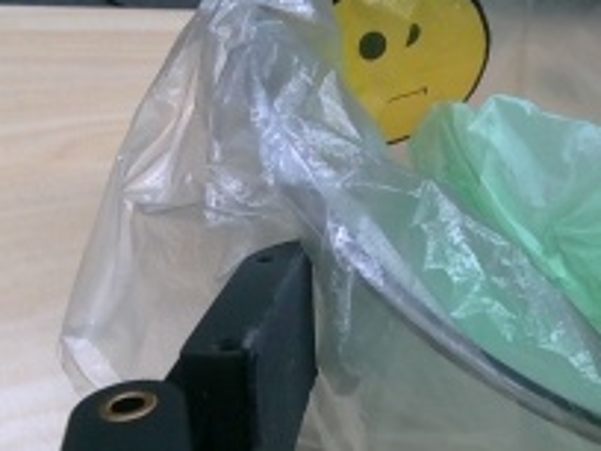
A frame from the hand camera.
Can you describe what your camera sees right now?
A clear, crinkled plastic bag fills the middle of the view, with a dark gripper part in front of it and a curved grey bar or rim running to the lower right. Behind it are a translucent green plastic bag and a yellow round face with a flat mouth. Pale wood-look material shows on the left.
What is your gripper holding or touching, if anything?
It appears to be touching a clear, crinkled plastic bag.
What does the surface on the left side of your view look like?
It is a pale, light-brown surface with a wood-grain look.
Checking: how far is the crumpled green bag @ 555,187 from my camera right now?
18.8 cm.
